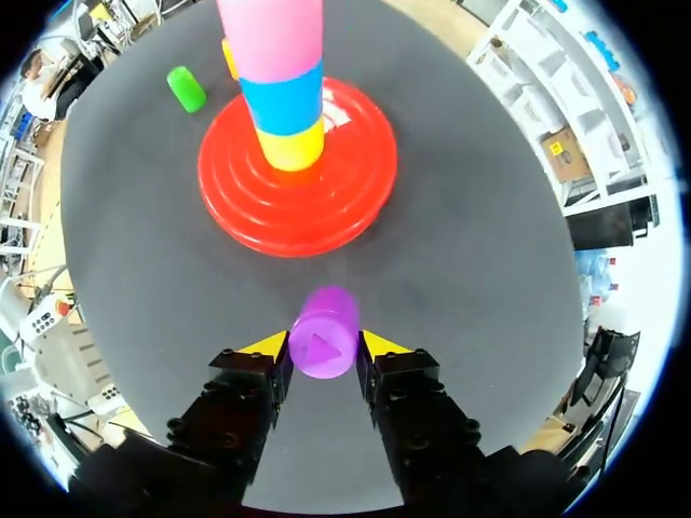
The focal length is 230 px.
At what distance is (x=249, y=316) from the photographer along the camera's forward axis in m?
0.175

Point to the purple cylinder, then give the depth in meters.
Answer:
(322,337), 0.093 meters

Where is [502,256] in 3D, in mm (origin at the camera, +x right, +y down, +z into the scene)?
(174, 4, 187)

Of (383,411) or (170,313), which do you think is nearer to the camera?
(383,411)

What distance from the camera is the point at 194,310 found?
0.566ft

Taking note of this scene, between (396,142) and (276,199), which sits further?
(396,142)

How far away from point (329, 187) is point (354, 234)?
0.040 m

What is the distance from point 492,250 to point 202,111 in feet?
1.101

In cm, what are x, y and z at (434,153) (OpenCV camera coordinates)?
(9.8, -9.5, 19.0)

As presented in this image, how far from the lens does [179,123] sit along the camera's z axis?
7.11 inches

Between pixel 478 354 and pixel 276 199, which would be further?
pixel 478 354

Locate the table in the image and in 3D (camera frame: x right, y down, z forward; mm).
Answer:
(486, 248), at (150, -3, 187)

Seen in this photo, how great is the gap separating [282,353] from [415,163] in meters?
0.186

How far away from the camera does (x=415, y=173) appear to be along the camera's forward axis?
0.187 metres

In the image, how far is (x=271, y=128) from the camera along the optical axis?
112 mm

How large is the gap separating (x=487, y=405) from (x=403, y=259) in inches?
8.42

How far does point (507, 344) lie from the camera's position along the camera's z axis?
7.18 inches

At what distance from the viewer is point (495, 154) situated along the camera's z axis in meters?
0.193

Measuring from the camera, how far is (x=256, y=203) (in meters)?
0.157
